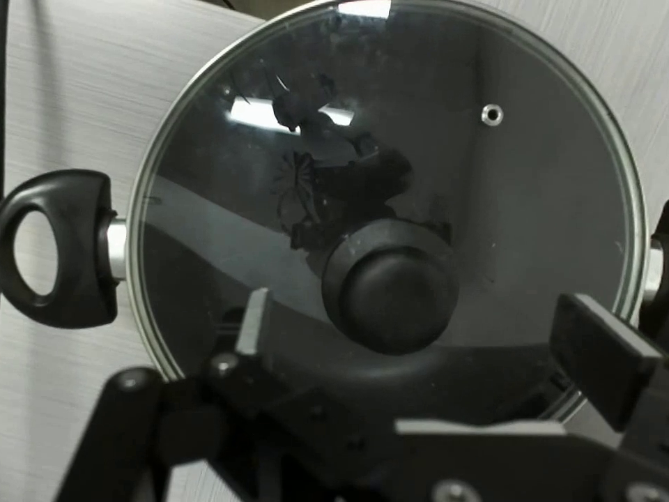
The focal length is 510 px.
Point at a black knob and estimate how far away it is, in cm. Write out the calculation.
Location: (389, 288)
Edges: (330, 256), (452, 314)
Size in pixels = √((452 − 330)² + (314 − 256)²) = 135 px
True size ≈ 5.5 cm
Distance = focal length × true size ÷ size in pixels = 510 × 5.5 ÷ 135 = 20.8 cm
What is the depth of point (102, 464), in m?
0.084
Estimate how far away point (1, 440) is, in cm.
40.5
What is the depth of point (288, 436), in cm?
8.7
